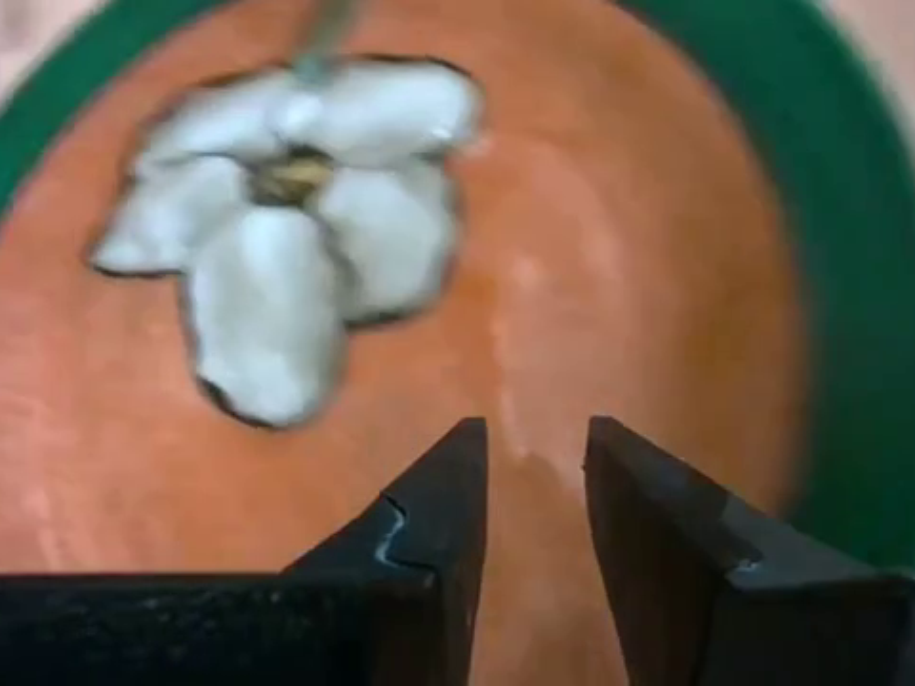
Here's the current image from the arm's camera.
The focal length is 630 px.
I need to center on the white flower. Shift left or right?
Left.
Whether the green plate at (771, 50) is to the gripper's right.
Yes.
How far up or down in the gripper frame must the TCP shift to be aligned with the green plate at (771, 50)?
Up: 0.068m.
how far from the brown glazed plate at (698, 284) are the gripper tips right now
0.056m.
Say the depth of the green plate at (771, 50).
0.145m.
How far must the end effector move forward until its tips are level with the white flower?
0.074m.
